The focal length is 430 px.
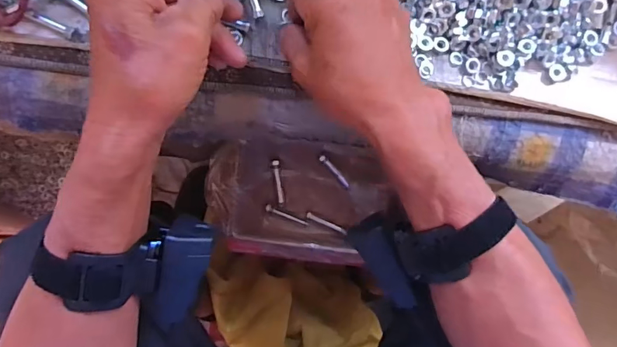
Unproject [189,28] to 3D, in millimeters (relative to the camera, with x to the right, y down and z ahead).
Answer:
(-65, -79, 236)

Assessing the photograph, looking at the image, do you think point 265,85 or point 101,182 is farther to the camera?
point 265,85

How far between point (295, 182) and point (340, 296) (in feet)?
1.030

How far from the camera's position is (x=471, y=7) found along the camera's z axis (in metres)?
0.358

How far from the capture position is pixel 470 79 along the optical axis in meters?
0.372

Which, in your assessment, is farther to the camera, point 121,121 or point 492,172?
point 492,172

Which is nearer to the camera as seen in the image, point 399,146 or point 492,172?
point 399,146

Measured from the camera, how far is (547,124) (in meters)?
0.377

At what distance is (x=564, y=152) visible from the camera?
1.272 feet

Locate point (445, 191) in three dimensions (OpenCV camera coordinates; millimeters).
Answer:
(85, 11, 271)

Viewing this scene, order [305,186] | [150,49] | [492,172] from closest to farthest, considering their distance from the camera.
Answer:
[150,49]
[492,172]
[305,186]

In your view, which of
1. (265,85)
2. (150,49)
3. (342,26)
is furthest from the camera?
(265,85)

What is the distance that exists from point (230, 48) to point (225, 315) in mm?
477

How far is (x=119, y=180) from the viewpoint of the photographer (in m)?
0.244

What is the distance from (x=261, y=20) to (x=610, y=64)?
0.306 metres

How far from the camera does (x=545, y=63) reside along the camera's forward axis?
1.228ft

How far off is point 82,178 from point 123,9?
0.095 meters

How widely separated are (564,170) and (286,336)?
1.493 ft

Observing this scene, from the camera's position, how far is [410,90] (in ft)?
0.908

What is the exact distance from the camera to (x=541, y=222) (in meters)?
0.884

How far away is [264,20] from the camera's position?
34.9cm

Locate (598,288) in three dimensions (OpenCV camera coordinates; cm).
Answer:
(59.9, 23.9, 90.0)

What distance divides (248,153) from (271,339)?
12.64 inches
